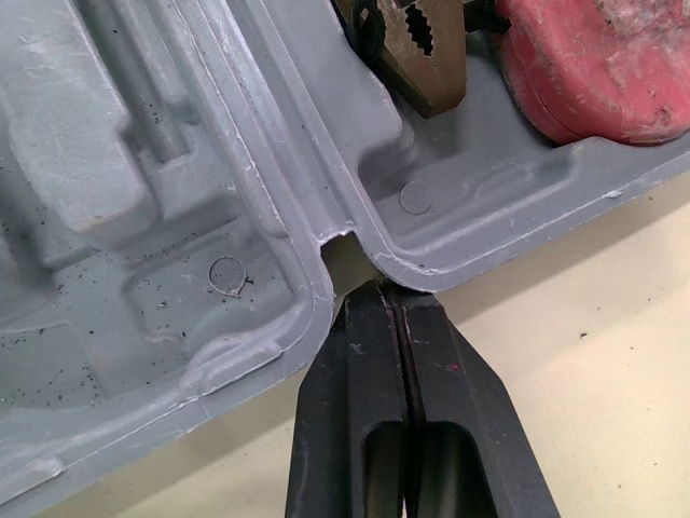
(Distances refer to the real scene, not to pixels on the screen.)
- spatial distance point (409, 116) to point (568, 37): 0.036 metres
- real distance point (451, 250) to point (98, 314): 0.076 metres
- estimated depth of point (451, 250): 0.086 metres
